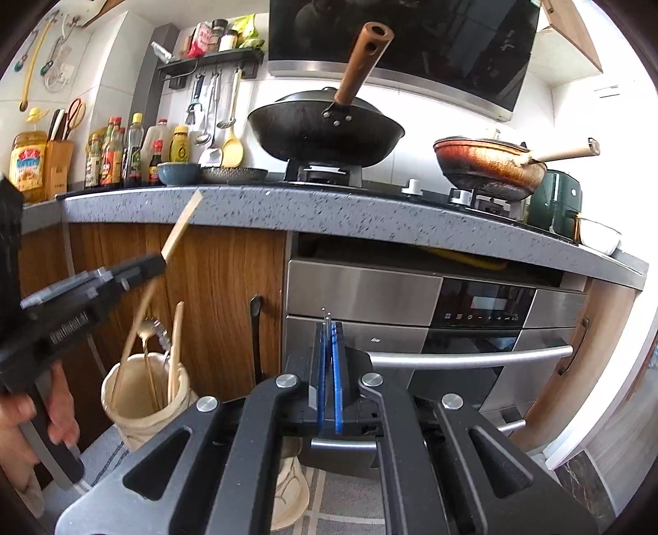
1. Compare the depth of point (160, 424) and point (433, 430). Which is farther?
point (160, 424)
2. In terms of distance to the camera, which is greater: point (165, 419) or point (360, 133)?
point (360, 133)
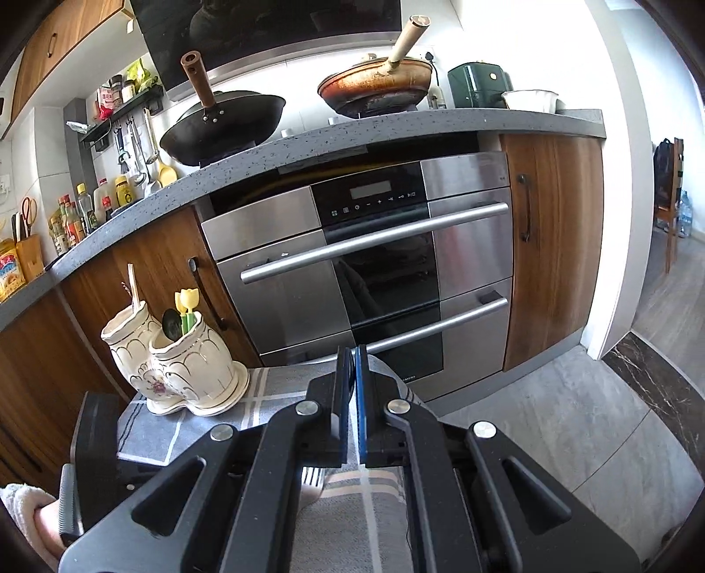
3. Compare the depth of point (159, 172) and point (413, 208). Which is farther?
point (159, 172)
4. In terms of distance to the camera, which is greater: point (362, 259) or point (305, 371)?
point (362, 259)
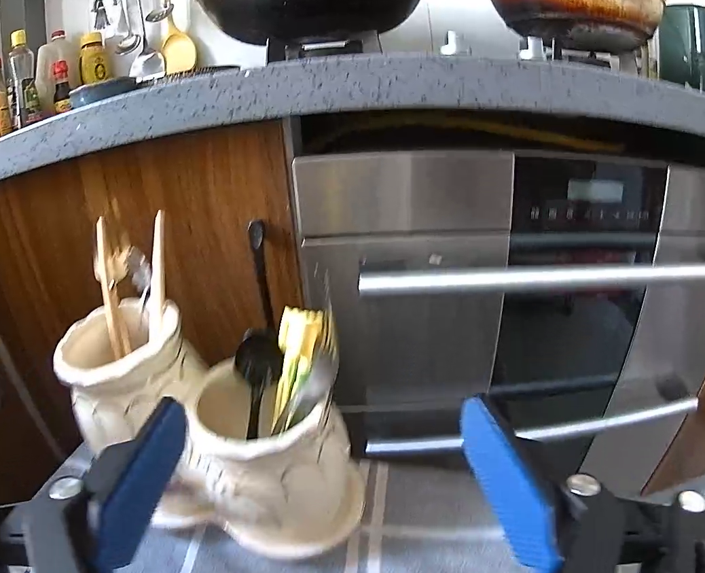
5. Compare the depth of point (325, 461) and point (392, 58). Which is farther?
point (392, 58)
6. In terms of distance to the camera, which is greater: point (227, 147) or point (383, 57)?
point (227, 147)
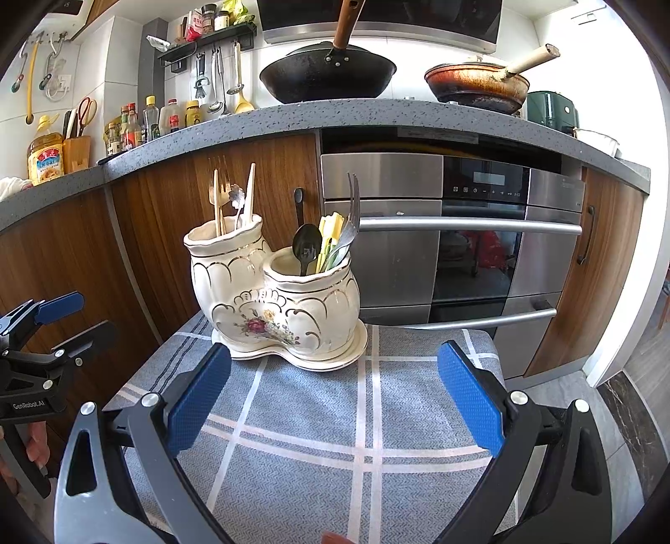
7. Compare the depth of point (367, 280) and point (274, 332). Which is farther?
point (367, 280)
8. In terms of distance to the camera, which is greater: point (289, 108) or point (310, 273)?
point (289, 108)
